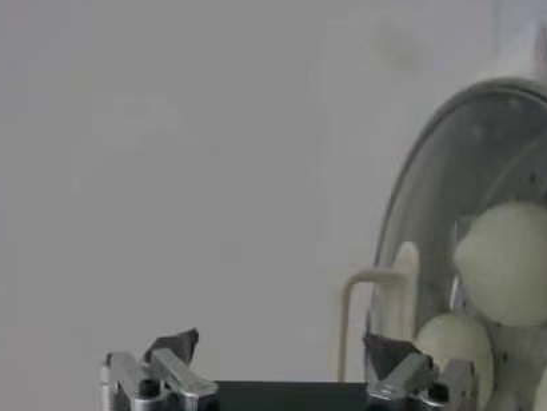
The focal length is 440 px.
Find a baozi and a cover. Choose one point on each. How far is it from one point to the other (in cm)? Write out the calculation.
Baozi: at (516, 259), depth ≈ 27.4 cm
Cover: at (503, 146), depth ≈ 28.8 cm
Gap in the image plane ≈ 7.4 cm
Depth gap = 28.8 - 27.4 = 1.4 cm
Straight-line distance = sqrt(gap in the image plane^2 + depth gap^2) = sqrt(7.4^2 + 1.4^2) = 7.5 cm
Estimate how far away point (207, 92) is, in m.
0.57
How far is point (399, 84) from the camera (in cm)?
58.8
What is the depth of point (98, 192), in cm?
56.4
